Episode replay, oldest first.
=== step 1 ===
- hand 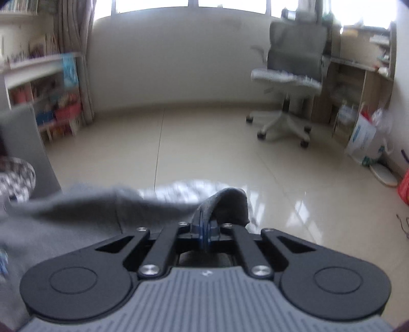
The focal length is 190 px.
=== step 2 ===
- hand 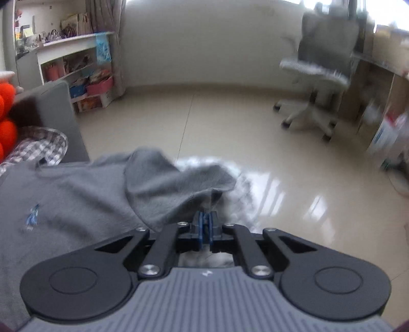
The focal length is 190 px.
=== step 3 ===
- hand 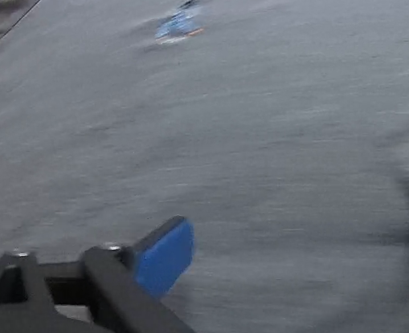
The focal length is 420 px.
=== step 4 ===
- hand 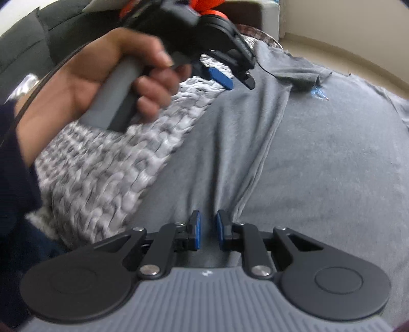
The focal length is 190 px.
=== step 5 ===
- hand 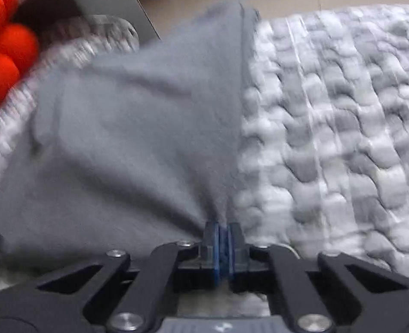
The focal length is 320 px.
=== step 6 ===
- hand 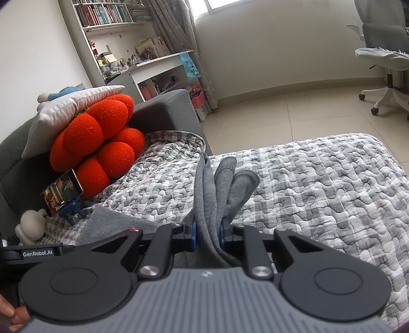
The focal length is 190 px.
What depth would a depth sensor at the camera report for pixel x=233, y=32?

5.1 feet

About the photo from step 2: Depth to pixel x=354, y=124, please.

4.7 feet

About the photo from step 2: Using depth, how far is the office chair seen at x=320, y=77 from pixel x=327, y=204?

2.4 feet

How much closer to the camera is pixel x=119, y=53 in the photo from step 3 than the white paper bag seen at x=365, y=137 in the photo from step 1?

2.3 feet

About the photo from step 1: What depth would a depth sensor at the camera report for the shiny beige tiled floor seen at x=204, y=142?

4.0 feet

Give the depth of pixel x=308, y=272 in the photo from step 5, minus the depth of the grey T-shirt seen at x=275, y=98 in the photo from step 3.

-0.4 feet

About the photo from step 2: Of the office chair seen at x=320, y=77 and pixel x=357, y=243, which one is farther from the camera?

the office chair seen at x=320, y=77

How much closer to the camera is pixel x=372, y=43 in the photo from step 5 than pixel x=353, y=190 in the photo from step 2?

1.9 feet

